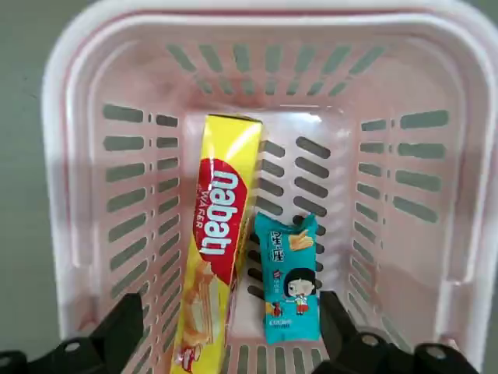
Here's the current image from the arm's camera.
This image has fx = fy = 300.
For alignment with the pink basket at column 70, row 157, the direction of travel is left.
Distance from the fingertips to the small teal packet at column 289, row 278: 11.3 cm.
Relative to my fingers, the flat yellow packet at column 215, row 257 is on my left.
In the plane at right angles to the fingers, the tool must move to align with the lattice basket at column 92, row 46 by 5.7 cm left and 11.7 cm up.
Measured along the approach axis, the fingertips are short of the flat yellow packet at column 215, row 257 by 4.0 cm.
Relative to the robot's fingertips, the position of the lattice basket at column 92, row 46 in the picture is higher.
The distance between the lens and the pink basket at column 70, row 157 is 13.3 cm.
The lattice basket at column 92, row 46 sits 12.6 cm from the camera.
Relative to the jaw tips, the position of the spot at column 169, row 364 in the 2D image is lower.
